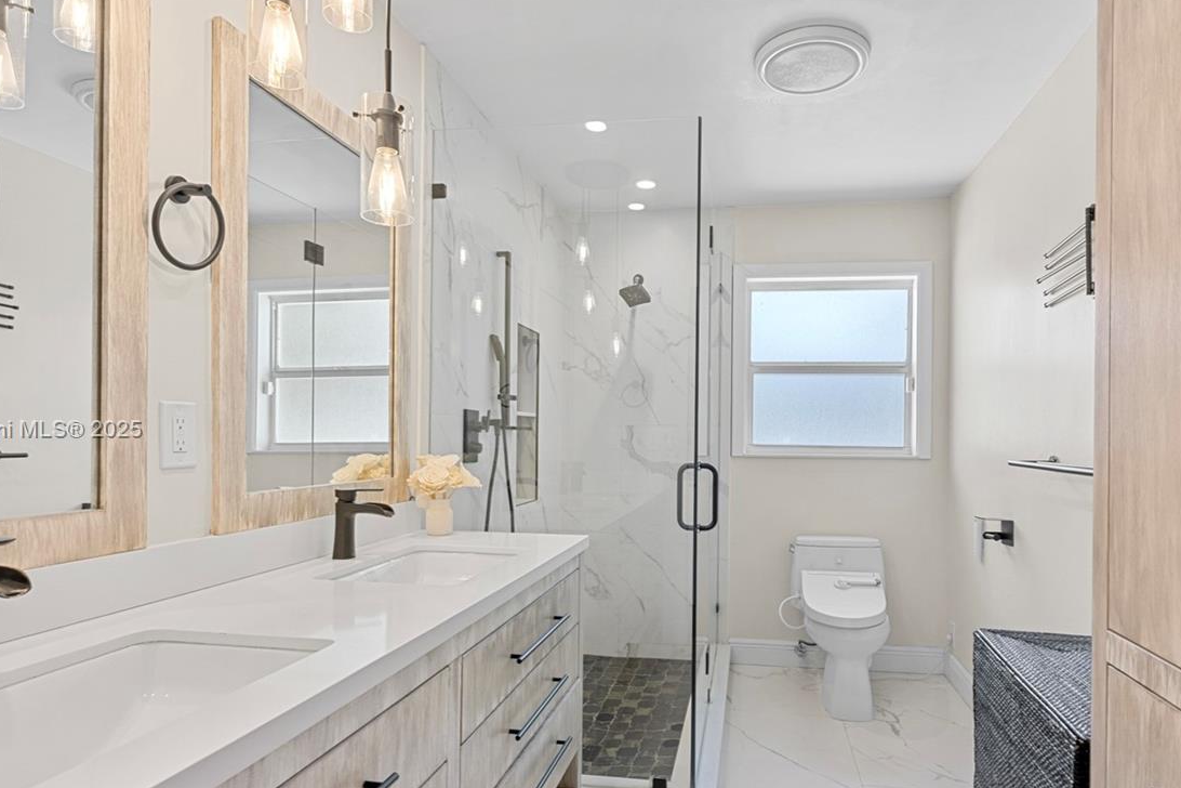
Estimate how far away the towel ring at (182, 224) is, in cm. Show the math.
Endpoints: (184, 177), (184, 272)
True size ≈ 17.6 cm
Size in the image = 272 − 177 = 95 px
Focal length ≈ 670 px
Depth = focal length × true size ÷ size in the image = 670 × 17.6 ÷ 95 = 124.1 cm
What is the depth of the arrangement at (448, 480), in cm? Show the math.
Endpoints: (409, 489), (478, 478)
True size ≈ 21.3 cm
Size in the image = √((478 − 409)² + (489 − 478)²) = 70 px
Depth = focal length × true size ÷ size in the image = 670 × 21.3 ÷ 70 = 203.9 cm
